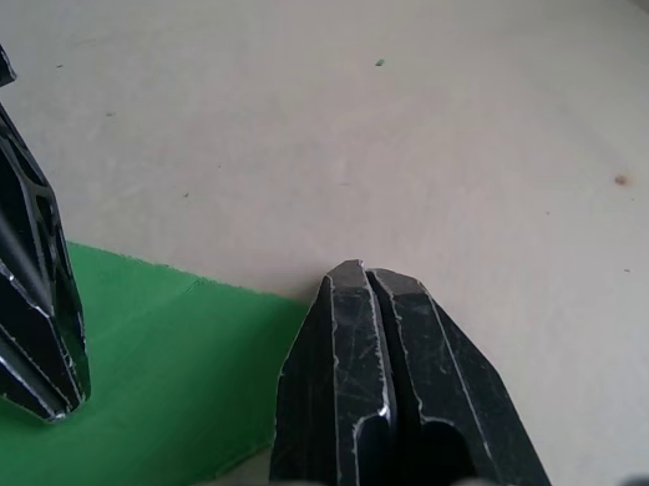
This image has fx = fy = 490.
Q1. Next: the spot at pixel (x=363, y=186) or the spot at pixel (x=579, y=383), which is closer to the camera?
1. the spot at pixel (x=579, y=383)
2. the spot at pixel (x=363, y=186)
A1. 1

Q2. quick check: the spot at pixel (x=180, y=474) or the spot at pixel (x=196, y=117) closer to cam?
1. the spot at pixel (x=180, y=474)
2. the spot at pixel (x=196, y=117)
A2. 1

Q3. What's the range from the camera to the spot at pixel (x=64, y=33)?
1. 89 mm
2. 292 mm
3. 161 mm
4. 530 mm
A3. 3

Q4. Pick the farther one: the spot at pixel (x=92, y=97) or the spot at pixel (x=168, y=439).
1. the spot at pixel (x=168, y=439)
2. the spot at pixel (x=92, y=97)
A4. 2

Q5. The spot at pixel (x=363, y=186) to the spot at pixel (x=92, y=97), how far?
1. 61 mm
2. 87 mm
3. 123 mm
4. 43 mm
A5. 2

